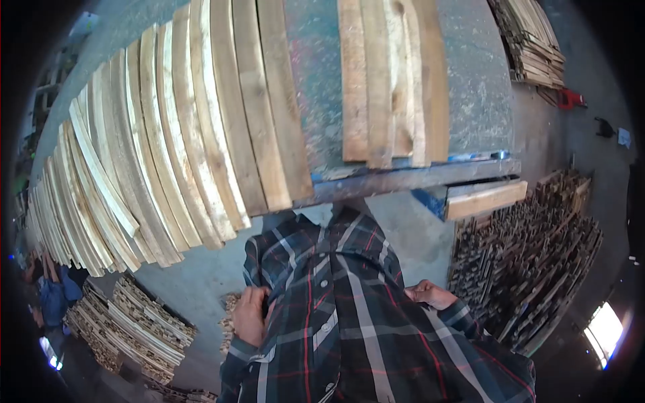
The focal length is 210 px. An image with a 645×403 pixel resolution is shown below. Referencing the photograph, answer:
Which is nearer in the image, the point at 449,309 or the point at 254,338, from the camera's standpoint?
the point at 254,338

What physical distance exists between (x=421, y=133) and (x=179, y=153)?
1.569 ft

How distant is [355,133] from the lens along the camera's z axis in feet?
1.152

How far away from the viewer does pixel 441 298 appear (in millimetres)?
332

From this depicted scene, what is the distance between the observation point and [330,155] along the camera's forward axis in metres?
0.381

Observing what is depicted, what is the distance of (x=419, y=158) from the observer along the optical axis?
0.377 m

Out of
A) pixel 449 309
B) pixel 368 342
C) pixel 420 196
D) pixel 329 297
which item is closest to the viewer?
pixel 368 342

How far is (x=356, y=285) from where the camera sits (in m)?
0.273

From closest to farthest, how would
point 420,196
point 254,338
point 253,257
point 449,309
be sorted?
point 254,338, point 449,309, point 253,257, point 420,196

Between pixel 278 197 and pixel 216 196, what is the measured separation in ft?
0.420

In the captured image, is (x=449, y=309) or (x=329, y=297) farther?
(x=449, y=309)

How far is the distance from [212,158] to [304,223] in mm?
296

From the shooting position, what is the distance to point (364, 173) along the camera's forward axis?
401 millimetres

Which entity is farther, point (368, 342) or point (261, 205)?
point (261, 205)

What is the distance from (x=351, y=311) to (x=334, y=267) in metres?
0.106

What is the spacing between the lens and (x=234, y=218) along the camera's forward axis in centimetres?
38.8

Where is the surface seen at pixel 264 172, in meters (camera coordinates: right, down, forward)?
(-0.115, -0.070, 0.360)

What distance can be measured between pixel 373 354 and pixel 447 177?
16.62 inches

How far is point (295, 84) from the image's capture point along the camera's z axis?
321mm

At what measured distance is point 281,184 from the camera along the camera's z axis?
1.219 ft

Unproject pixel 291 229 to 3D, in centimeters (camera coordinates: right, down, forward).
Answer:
(-9.8, 5.0, 54.8)

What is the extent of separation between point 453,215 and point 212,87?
0.616 metres

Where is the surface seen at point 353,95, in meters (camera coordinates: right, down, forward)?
(0.045, -0.203, 0.321)
